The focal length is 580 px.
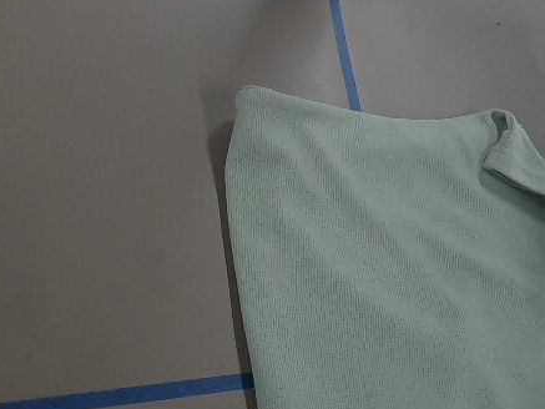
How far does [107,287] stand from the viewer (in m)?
0.388

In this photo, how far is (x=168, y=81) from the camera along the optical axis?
463 millimetres

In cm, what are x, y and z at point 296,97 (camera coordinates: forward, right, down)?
(47.6, 2.0, -8.8)

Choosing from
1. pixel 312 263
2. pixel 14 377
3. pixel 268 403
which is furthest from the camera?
pixel 312 263

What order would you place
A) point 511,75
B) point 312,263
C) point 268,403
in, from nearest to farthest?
point 268,403
point 312,263
point 511,75

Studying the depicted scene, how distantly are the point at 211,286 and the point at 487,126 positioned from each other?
298mm

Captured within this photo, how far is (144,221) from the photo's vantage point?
41.2cm

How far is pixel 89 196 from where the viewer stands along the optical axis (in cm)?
40.9

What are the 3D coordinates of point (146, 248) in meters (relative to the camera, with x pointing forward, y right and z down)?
(0.405, -0.086, 0.030)

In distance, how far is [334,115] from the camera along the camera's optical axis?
1.590ft

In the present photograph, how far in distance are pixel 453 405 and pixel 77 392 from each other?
0.835 feet

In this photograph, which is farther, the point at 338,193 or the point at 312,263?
the point at 338,193

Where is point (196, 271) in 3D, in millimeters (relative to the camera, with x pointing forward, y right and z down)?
(408, -53, 46)

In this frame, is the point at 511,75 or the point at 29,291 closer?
the point at 29,291

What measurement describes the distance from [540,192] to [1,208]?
43.2 cm

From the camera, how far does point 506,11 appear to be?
0.605m

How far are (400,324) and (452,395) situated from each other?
0.201ft

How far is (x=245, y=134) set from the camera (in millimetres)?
455

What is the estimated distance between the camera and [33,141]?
415 millimetres

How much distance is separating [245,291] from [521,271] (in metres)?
0.236

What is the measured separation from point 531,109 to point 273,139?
276 millimetres

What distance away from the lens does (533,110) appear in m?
0.557

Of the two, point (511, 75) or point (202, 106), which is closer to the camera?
point (202, 106)
